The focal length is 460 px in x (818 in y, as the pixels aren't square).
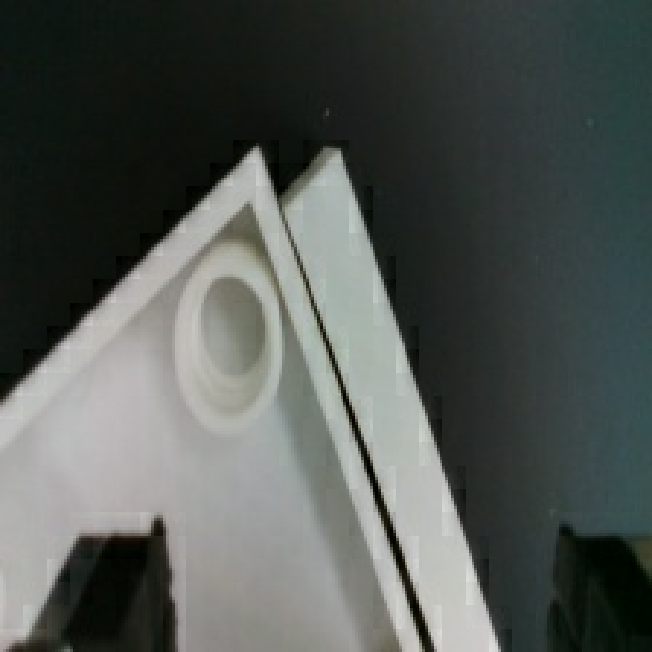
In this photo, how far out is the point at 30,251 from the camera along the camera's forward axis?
6.19 inches

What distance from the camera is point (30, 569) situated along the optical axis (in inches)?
6.59

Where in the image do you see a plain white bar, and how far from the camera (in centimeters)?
[365,379], 15.1 centimeters

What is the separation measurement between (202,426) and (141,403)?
22 mm

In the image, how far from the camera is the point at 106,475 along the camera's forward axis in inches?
6.58

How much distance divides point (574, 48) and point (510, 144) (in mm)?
32

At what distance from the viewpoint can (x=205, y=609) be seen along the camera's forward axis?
7.06 inches

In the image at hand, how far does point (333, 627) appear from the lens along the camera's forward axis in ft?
0.62

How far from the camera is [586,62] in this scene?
17.8 centimetres

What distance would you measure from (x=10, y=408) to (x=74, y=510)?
0.121 ft

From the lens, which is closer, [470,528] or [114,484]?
[114,484]

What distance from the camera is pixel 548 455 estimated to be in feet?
0.65

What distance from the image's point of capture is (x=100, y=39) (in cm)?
15.3

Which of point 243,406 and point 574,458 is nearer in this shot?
point 243,406

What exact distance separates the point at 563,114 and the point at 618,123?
25mm

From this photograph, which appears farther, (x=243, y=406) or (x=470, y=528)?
(x=470, y=528)

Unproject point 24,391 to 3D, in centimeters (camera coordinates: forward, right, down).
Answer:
(13.8, -9.2, 1.2)

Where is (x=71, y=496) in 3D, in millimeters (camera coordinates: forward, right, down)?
(166, -93, 36)
